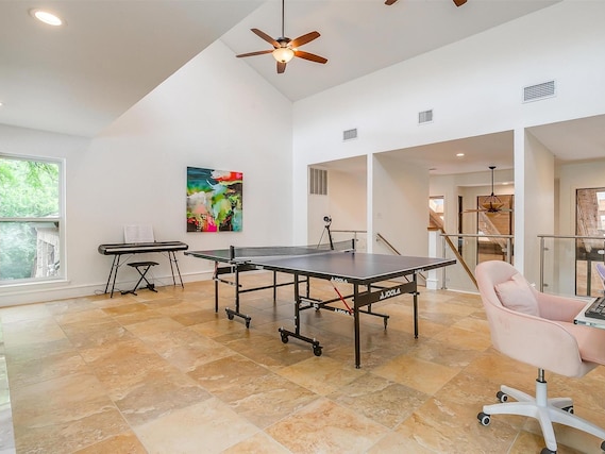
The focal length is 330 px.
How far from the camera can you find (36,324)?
4.05 m

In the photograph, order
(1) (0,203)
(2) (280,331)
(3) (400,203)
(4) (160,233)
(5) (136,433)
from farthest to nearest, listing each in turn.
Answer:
(3) (400,203)
(4) (160,233)
(1) (0,203)
(2) (280,331)
(5) (136,433)

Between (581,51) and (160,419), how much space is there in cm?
602

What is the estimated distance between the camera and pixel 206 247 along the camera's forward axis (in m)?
6.91

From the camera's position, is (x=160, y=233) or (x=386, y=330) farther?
(x=160, y=233)

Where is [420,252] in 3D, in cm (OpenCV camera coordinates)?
(294, 64, 822)

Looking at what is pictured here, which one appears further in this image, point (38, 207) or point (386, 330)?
point (38, 207)

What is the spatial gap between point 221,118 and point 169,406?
6100mm

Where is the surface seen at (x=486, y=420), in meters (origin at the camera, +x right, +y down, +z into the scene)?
(1.10, 1.16, 1.97)

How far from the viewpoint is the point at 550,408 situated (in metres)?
1.89

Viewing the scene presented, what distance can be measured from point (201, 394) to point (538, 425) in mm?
2190

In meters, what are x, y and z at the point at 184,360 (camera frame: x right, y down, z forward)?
(-1.06, 1.20, 2.98)

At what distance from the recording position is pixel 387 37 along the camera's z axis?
5.67 m

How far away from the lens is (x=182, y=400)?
7.62 feet

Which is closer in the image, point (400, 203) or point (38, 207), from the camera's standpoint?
point (38, 207)

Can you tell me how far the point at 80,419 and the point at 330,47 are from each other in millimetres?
6507

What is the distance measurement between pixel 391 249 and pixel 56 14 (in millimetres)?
6216

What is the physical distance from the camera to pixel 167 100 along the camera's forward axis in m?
6.32

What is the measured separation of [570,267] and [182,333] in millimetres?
6161

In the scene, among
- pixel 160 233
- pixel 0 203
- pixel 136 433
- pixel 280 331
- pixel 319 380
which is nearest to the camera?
pixel 136 433

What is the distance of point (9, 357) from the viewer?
3084 mm

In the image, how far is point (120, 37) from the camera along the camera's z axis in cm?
256

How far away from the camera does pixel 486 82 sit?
503 centimetres
